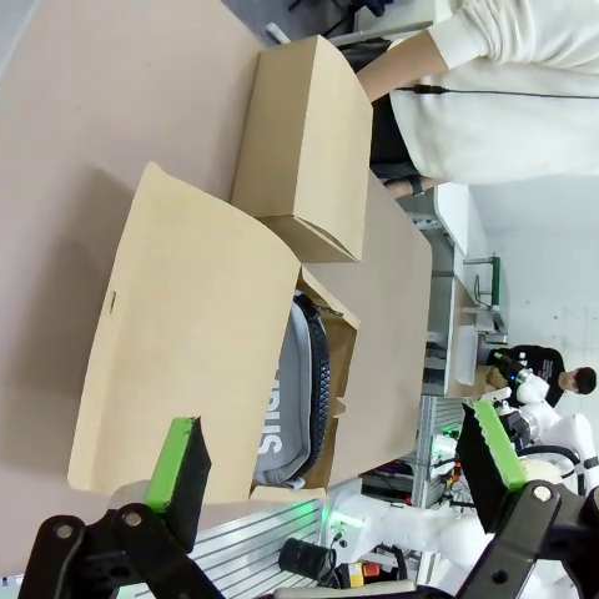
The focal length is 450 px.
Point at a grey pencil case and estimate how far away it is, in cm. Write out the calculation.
Pixel: (286, 418)
Opposite edges: (282, 486), (320, 318)
Size in pixels = √((320 − 282)² + (486 − 318)²) = 172 px
Real size ≈ 19.0 cm
Distance = focal length × real size ÷ size in pixels = 450 × 19.0 ÷ 172 = 49.7 cm
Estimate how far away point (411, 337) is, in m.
1.106
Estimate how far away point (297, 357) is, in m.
0.483
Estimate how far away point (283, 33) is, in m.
1.926
